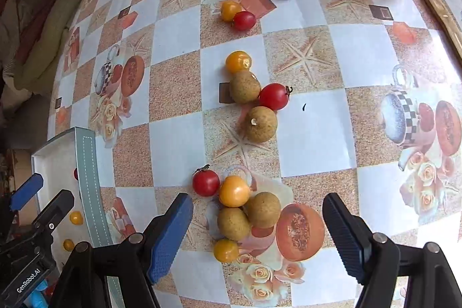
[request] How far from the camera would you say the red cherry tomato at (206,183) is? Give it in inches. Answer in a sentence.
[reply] From the lens, the red cherry tomato at (206,183) is about 6.2 in away.
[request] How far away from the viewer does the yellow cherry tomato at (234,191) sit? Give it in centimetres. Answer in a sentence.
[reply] Relative to the camera, the yellow cherry tomato at (234,191) sits at a depth of 15.1 cm.
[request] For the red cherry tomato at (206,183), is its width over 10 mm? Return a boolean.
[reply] True
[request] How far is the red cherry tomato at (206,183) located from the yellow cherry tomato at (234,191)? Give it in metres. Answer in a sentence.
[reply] The distance from the red cherry tomato at (206,183) to the yellow cherry tomato at (234,191) is 0.024 m.
